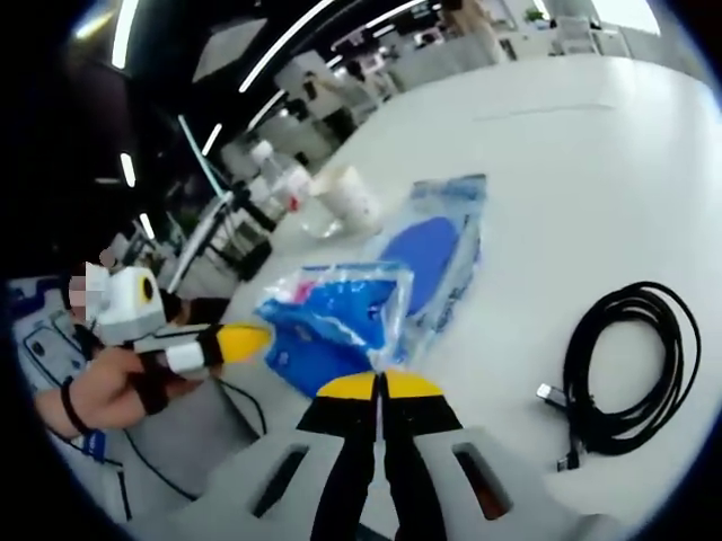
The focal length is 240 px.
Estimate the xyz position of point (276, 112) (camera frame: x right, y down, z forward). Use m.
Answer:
(-1.724, -2.763, 3.455)

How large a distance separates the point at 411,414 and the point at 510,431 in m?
0.089

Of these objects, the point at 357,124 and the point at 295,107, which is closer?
the point at 357,124

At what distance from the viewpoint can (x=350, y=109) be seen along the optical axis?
2.665 meters

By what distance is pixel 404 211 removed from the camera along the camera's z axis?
0.280 meters

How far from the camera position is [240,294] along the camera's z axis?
1.467 feet

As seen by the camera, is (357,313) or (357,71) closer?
(357,313)

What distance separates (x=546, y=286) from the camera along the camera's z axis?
14.2 cm

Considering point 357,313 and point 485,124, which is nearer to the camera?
point 357,313

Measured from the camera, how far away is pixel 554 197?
0.583 ft

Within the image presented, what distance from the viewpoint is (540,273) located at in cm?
15.1

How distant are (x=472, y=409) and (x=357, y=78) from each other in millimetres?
3378

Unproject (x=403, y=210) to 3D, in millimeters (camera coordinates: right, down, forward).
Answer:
(38, -65, 282)

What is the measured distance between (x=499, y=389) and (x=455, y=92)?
2.382 feet

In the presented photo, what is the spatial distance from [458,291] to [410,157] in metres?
0.299

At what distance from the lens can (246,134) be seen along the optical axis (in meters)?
3.722

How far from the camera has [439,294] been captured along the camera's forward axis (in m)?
0.192

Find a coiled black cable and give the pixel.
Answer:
(626,361)
